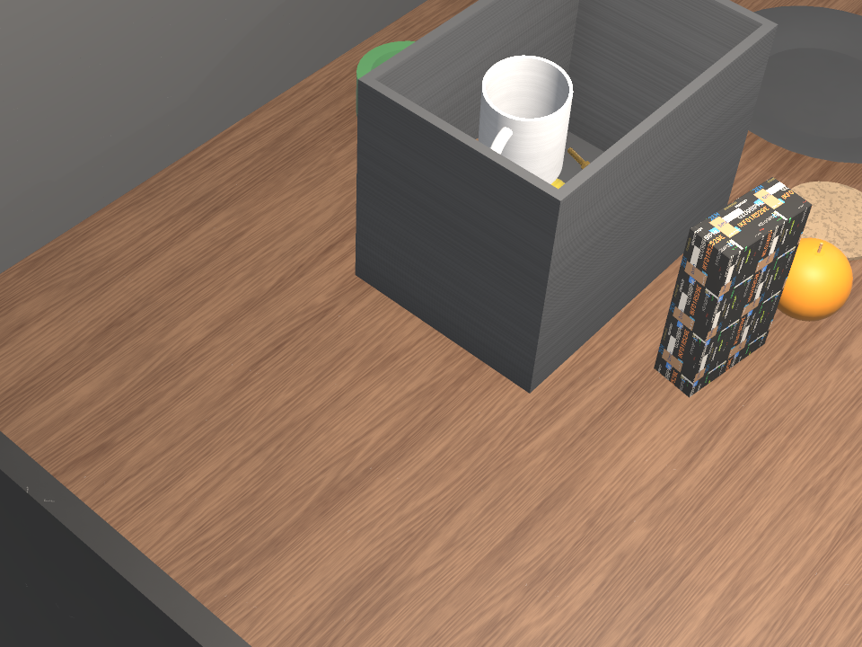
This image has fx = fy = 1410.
Query: Is the box at <730, 285> farther from the camera than the point at <624, 115>? Return a boolean.
Result: false
Query: Is the point at <796, 83> farther from the camera than the mug at <527, 99>? Return a boolean.
Result: true
Query: Is the point at <497, 95> farther from the camera than the point at <166, 613>? Return a boolean.
Result: true
Query: Tell me the distance from the viewpoint to the point at <531, 274>. Answer in millimetres.
Result: 1093
Query: Distance of the point at <489, 474> from the lens, in millimetres?
Result: 1127
Query: i need the depth for the point at <755, 330>
Answer in millimetres.
Result: 1199
